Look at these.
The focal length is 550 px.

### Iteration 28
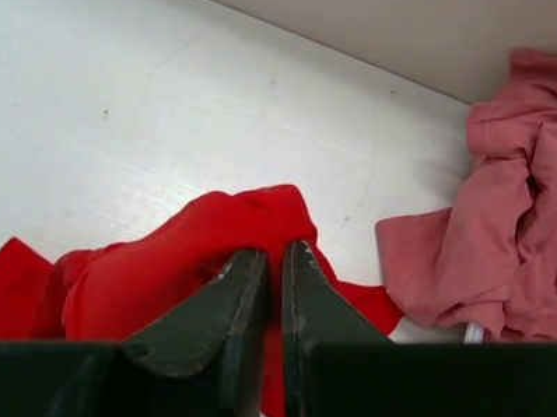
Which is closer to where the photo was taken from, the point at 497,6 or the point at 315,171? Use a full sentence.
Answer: Of the point at 497,6 and the point at 315,171, the lower depth value goes to the point at 497,6.

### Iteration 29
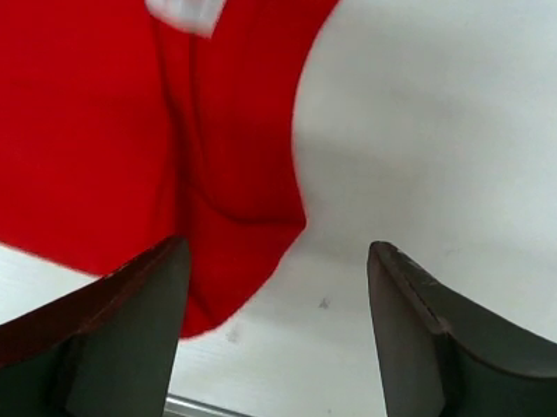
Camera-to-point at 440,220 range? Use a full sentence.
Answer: Measured from the camera, the point at 440,220 is 19.5 cm away.
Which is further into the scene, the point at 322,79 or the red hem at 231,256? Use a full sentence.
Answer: Comparing how far the point at 322,79 and the red hem at 231,256 are from the camera, the farther is the red hem at 231,256.
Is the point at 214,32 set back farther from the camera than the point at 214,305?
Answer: No

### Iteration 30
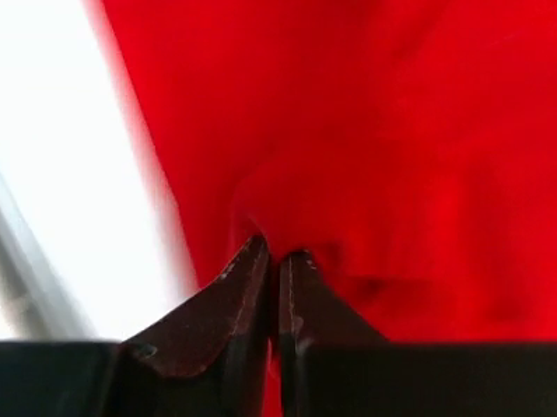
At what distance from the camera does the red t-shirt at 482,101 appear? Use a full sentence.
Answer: Looking through the camera, the red t-shirt at 482,101 is about 15.5 cm away.
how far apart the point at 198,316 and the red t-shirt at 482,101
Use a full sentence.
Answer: In the real scene, the point at 198,316 and the red t-shirt at 482,101 are separated by 10.8 cm, point to point.

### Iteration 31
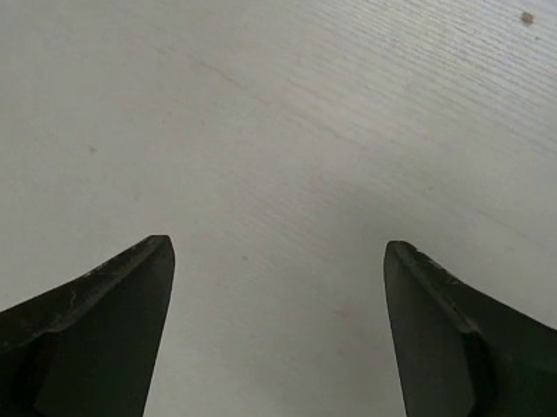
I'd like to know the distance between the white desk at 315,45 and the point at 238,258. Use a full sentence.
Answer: In the real scene, the white desk at 315,45 and the point at 238,258 are separated by 12.4 cm, point to point.
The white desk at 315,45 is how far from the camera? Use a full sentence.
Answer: The white desk at 315,45 has a depth from the camera of 28.5 cm.

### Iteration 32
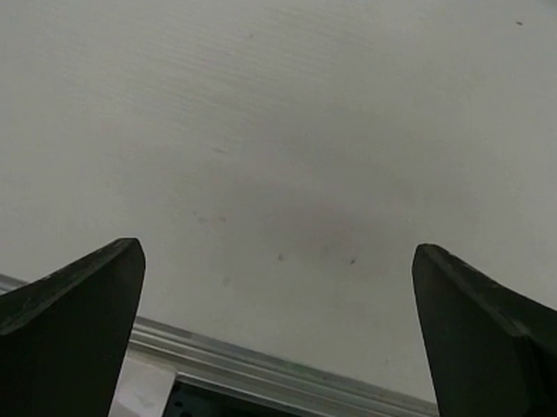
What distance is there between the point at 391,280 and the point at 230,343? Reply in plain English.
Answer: Straight-line distance, the point at 391,280 to the point at 230,343: 13.5 cm.
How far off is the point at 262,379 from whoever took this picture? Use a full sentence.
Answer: From the viewpoint of this photo, the point at 262,379 is 46.5 cm away.
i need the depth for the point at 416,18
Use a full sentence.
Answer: Seen from the camera, the point at 416,18 lies at a depth of 31.5 cm.
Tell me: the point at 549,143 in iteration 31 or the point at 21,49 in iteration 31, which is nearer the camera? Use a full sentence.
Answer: The point at 549,143 in iteration 31 and the point at 21,49 in iteration 31 differ in depth, and the closer of them is the point at 549,143 in iteration 31.
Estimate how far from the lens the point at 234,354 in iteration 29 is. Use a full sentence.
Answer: Looking through the camera, the point at 234,354 in iteration 29 is about 25.4 cm away.
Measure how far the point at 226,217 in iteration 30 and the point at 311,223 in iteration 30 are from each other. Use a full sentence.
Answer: As the crow flies, the point at 226,217 in iteration 30 to the point at 311,223 in iteration 30 is 3.8 cm.
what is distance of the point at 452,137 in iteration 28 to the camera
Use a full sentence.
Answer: The range from the camera to the point at 452,137 in iteration 28 is 54.2 cm.
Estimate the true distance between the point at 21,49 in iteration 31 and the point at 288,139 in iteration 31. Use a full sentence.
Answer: In the real scene, the point at 21,49 in iteration 31 and the point at 288,139 in iteration 31 are separated by 17.7 cm, point to point.
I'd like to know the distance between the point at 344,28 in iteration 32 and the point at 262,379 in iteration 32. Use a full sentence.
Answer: The real-world distance between the point at 344,28 in iteration 32 and the point at 262,379 in iteration 32 is approximately 29.3 cm.
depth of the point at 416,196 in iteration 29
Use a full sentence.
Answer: The point at 416,196 in iteration 29 lies at roughly 19.2 cm from the camera.
